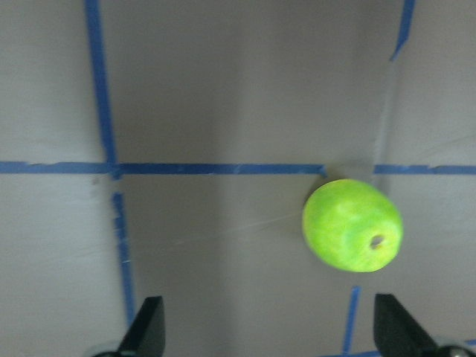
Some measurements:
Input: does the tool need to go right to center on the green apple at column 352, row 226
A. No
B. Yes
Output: B
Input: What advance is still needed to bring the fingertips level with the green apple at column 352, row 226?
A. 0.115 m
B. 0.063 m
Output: A
